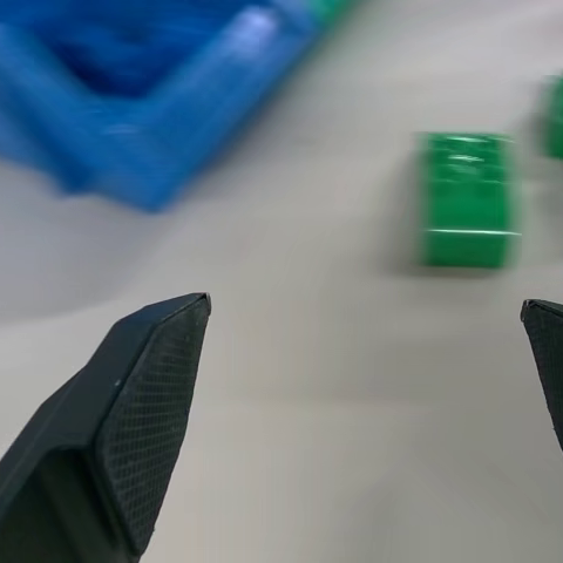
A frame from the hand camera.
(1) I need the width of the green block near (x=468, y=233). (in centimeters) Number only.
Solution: 2.9
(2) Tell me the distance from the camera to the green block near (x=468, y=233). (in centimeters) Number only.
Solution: 15.6
